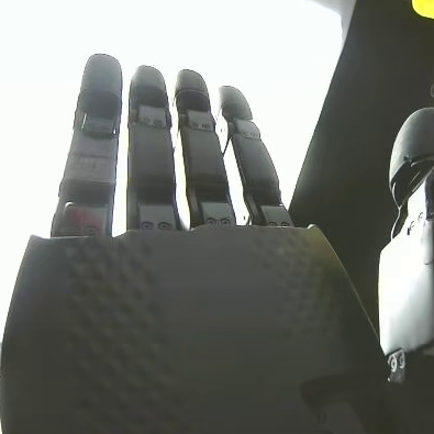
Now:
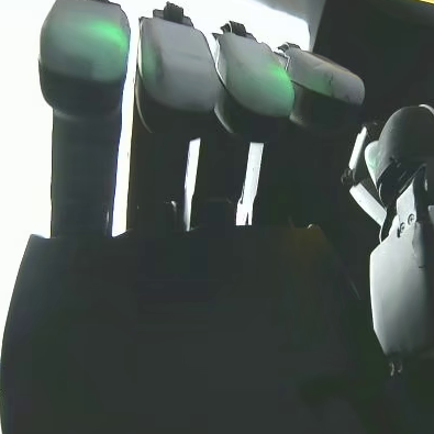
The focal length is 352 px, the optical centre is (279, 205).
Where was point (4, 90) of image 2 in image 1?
[35, 75]
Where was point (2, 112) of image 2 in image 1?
[31, 98]
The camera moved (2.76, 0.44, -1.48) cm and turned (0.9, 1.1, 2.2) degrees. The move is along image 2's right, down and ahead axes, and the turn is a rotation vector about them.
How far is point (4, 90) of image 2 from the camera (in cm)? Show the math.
Same point in image 1: (35, 75)
Lens distortion: too large to triangulate
Estimated depth ≈ 29.7 cm
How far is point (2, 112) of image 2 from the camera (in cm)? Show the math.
Same point in image 1: (31, 98)
Lens distortion: too large to triangulate
Estimated depth ≈ 30.1 cm
